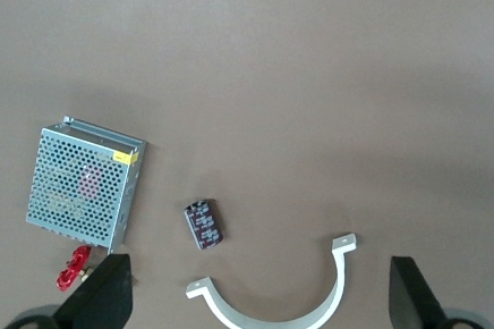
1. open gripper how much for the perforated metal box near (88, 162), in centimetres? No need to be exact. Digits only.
10
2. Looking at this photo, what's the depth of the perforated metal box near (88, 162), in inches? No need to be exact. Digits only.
18
